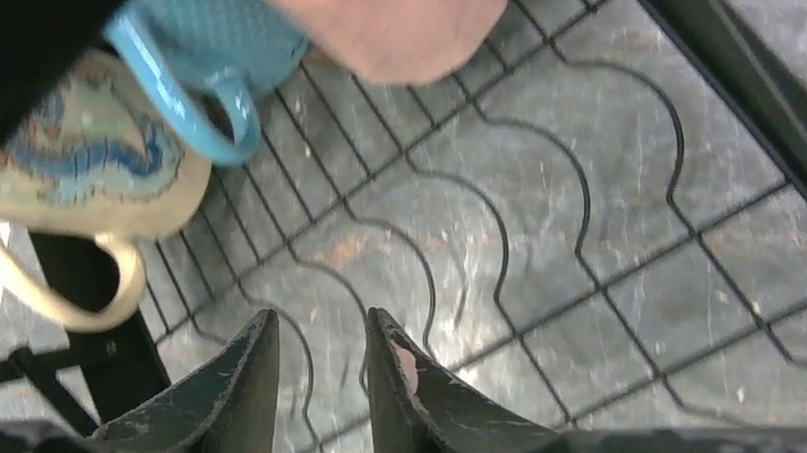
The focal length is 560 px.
- From the wrist camera, does the light blue cup show up left or right of the gripper? Tell me briefly.
- Left.
- What forward advance puts the fingertips level with the light blue cup (centimetres)? Tell me briefly.
- Approx. 12.9 centimetres.
- In the direction the gripper is pointing, how far off is the dish rack located at (588, 213) (centimetres)? Tell me briefly.
- I'd say 7.6 centimetres.
- Could you tell me how far to the left or right the dish rack located at (588, 213) is from the fingers (centimetres)? Tell me briefly.
- 11.0 centimetres to the right or so.
